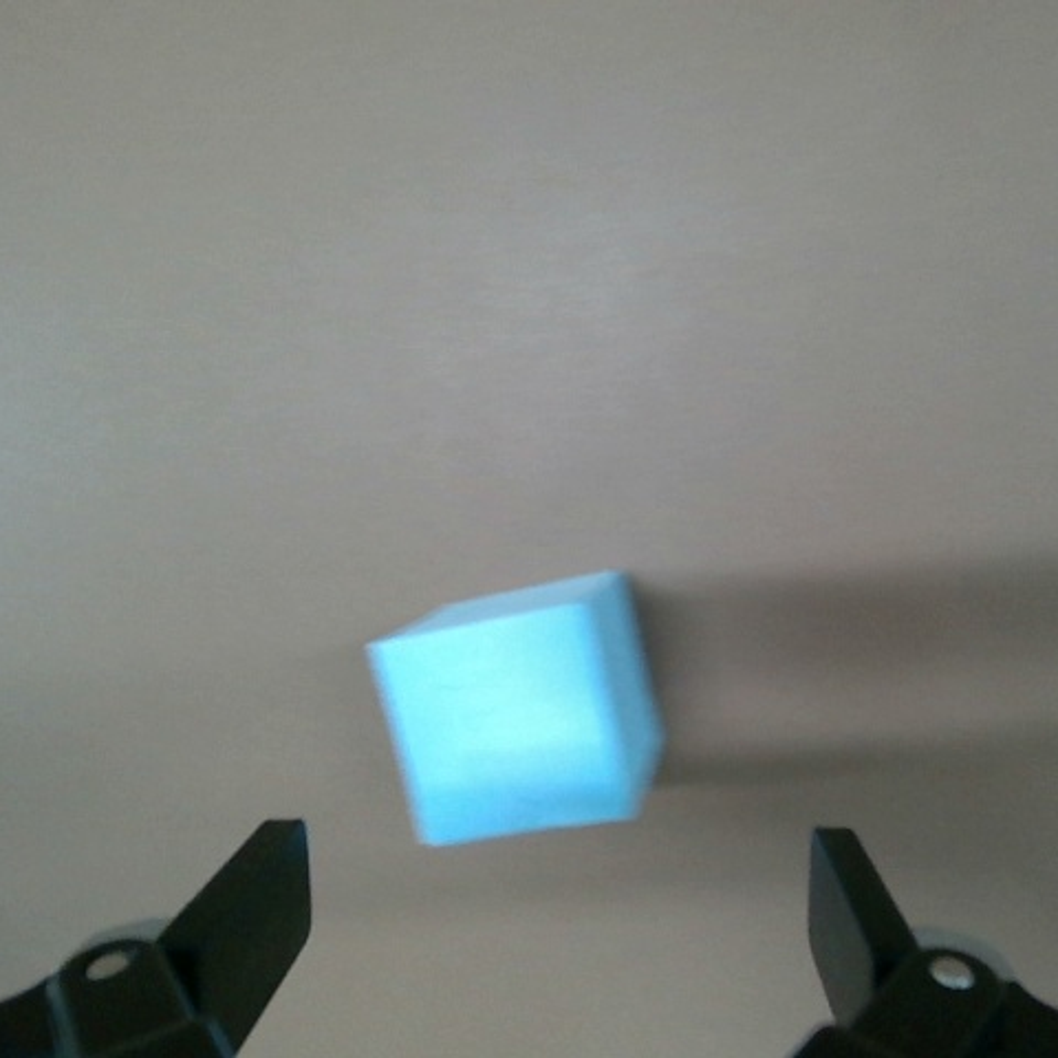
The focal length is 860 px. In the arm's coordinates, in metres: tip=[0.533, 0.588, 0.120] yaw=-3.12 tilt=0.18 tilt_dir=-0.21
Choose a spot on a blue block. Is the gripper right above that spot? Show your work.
Blue block: pixel (516, 693)
Where the gripper would land: (618, 744)
Offset right in the picture ~ -0.026 m
Offset up in the picture ~ 0.014 m
Picture right, in the arm's axes = (cos(yaw), sin(yaw)) = (cos(-3.12), sin(-3.12)) = (-1.000, -0.022)
Picture up, in the arm's axes = (-sin(yaw), cos(yaw)) = (0.022, -1.000)
Move = offset right * picture right + offset up * picture up = -0.026 * (-1.000, -0.022) + 0.014 * (0.022, -1.000) = (0.026, -0.013) m
Goal = tip + move = (0.533, 0.588) + (0.026, -0.013) = (0.559, 0.575) m
Distance to move = sqrt(0.026**2 + (-0.013)**2) = 0.029 m
Lined up (within 0.02 m)? 0.029 >= 0.02, so no
